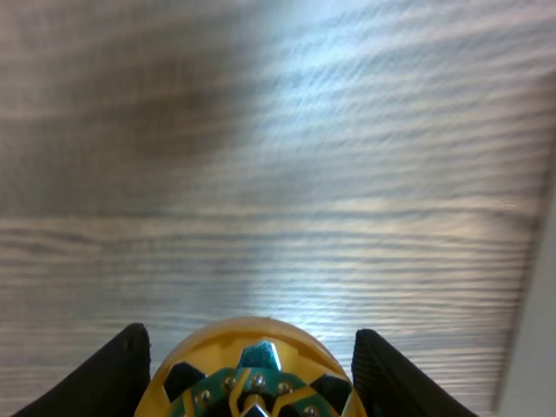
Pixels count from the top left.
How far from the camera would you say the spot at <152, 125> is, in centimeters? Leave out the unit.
14.8
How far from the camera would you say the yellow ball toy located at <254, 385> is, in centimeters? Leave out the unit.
7.4
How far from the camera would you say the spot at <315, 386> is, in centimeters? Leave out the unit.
7.7
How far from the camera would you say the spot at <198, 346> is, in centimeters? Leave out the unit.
8.0
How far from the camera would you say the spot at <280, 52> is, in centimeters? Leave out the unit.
14.5
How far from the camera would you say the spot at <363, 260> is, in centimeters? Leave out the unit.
17.8
